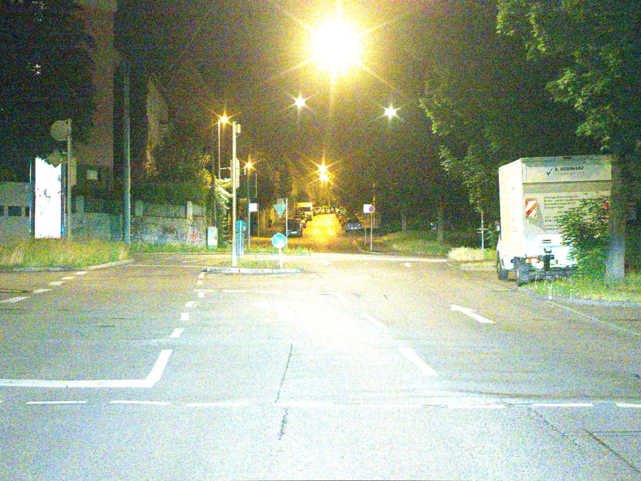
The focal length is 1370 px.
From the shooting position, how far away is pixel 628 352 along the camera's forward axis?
16702 mm

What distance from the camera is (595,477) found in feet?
27.2

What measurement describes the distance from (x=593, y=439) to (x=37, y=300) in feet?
54.3

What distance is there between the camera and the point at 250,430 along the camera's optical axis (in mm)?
10152

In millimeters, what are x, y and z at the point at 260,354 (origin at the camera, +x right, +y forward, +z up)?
(-696, 15851, -1311)

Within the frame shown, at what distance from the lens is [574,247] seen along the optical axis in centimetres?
3147

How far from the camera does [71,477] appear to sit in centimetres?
820

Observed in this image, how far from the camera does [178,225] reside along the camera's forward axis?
71.5 metres

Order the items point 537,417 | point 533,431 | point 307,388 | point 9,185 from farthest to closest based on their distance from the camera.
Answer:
point 9,185 → point 307,388 → point 537,417 → point 533,431

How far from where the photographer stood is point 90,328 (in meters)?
19.0

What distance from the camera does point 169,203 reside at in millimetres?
71369

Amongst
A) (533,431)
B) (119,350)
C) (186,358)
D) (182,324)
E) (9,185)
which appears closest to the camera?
(533,431)

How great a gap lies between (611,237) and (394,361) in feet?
48.3

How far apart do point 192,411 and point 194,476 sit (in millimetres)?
2830

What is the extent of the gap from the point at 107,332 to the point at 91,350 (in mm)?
2476

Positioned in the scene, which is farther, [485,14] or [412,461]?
[485,14]

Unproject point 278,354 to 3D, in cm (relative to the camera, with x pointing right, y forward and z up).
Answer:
(-49, 1584, -131)

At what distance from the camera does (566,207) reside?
1237 inches

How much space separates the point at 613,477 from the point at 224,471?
2.38 metres

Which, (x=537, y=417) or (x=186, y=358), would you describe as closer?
(x=537, y=417)

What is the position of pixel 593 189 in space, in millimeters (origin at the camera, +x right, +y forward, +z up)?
(6260, 31429, 1152)

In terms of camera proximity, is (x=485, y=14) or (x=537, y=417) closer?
(x=537, y=417)

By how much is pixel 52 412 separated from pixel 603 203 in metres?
22.2
